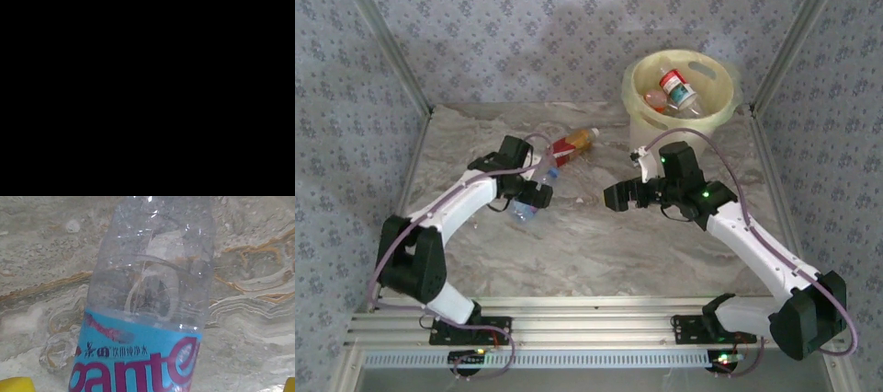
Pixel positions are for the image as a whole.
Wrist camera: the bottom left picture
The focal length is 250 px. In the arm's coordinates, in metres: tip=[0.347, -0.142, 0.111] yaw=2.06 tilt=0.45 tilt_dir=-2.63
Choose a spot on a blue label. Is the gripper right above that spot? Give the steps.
Blue label: pixel (136, 377)
Where the gripper would land: (159, 371)
Gap right in the picture: about -0.010 m
Gap up in the picture: about -0.002 m
Picture right, in the arm's axes = (cos(yaw), sin(yaw)) = (cos(2.06), sin(2.06)) = (-0.470, 0.883)
Picture up, in the arm's axes = (-sin(yaw), cos(yaw)) = (-0.883, -0.470)
Move = gap right * picture right + gap up * picture up = -0.010 * (-0.470, 0.883) + (-0.002) * (-0.883, -0.470) = (0.006, -0.008) m
Goal = tip + move = (0.347, -0.142) + (0.006, -0.008) = (0.353, -0.150) m
Length of the move = sqrt(0.006^2 + (-0.008)^2) = 0.010 m
Lined up (within 0.02 m)? 0.010 < 0.02, so yes
